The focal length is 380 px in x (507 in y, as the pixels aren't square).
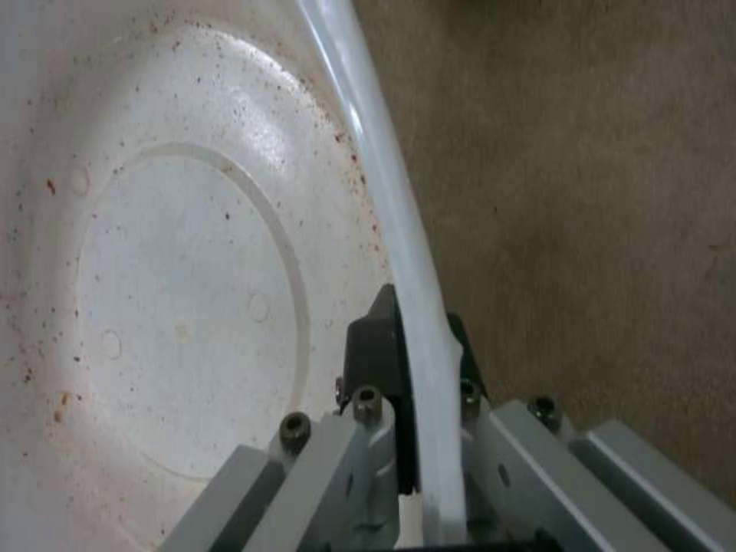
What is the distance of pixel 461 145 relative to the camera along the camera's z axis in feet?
2.18

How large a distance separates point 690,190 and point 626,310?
16.2cm

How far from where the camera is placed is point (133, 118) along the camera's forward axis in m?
0.17

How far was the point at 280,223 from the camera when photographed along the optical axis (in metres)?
0.17

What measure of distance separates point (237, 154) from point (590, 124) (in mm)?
606

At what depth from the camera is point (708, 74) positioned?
531mm

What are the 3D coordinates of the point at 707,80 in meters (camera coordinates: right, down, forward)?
(0.484, -0.209, 0.532)

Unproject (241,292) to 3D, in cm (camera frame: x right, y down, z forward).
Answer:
(-5.9, 0.6, 17.5)

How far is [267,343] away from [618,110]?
0.63 m

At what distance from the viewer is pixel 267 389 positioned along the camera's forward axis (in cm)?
17.9

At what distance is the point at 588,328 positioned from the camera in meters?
0.65

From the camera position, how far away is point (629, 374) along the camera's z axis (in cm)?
63.7

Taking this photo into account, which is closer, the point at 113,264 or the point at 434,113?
the point at 113,264

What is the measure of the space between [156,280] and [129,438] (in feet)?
0.21

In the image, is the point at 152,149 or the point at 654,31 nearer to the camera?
the point at 152,149

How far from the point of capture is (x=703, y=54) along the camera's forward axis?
528 millimetres

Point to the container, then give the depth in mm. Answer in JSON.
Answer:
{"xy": [192, 267], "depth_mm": 178}
